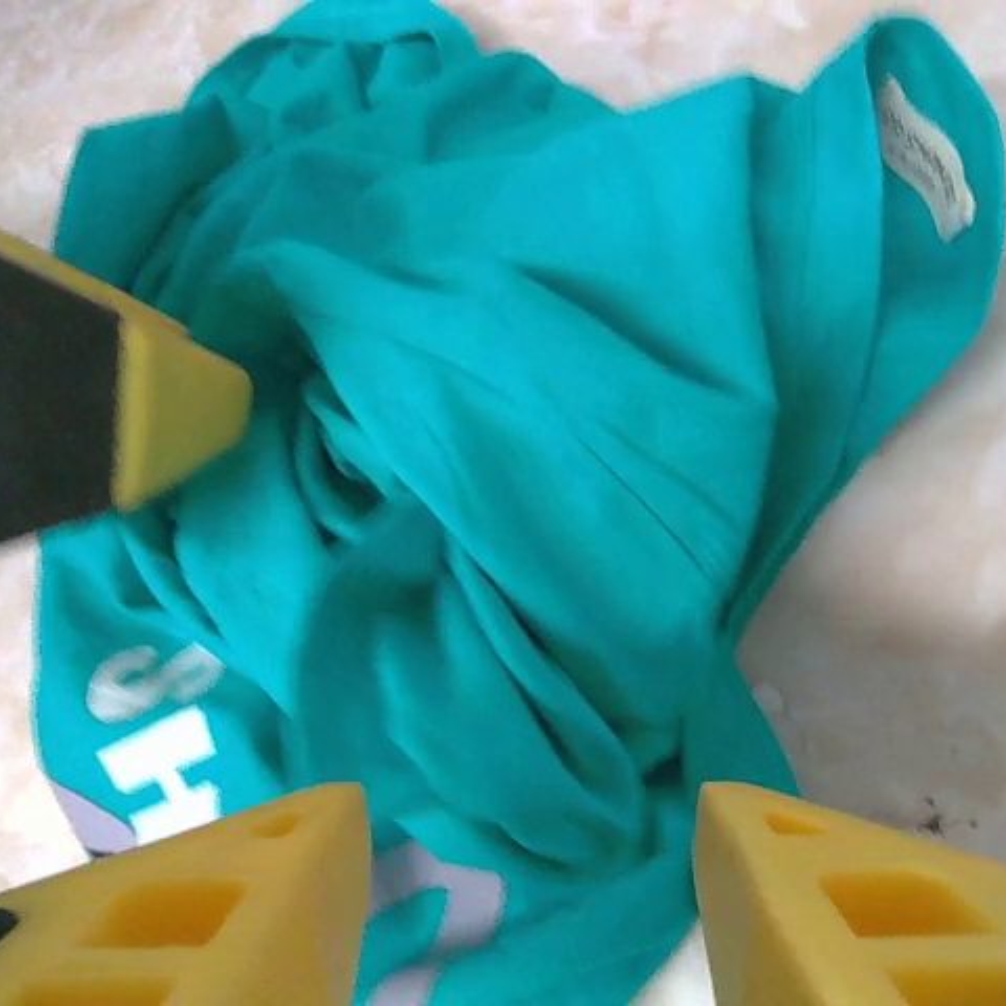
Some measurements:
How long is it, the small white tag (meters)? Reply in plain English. 0.037 m.
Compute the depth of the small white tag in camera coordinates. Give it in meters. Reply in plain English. I'd say 0.197 m.
